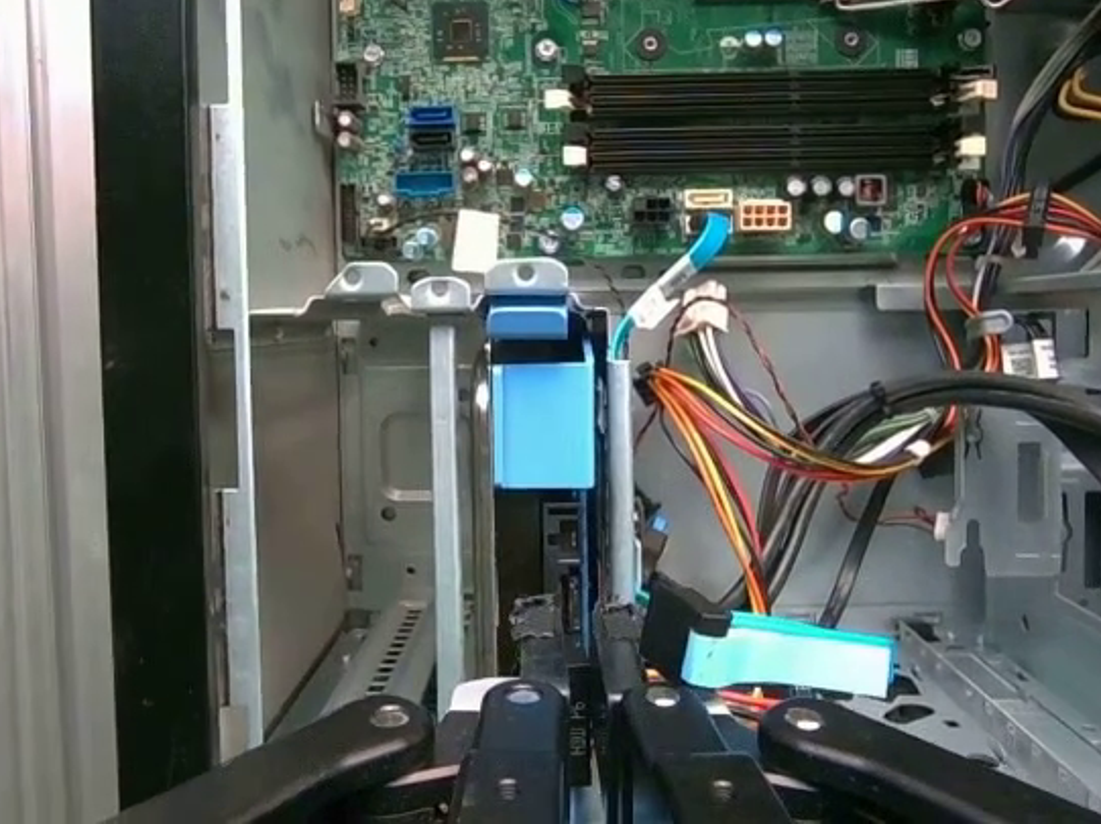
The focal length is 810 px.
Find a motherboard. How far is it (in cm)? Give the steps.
Location: (601, 49)
Edges: (336, 54), (986, 54)
Size in pixels = 986 - 336 = 650 px
Physical size: about 24.4 cm
Distance from the camera = focal length * physical size / size in pixels = 810 * 24.4 / 650 = 30.4 cm
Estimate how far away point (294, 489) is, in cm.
26.0
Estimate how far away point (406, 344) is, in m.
0.325
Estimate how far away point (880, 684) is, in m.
0.157
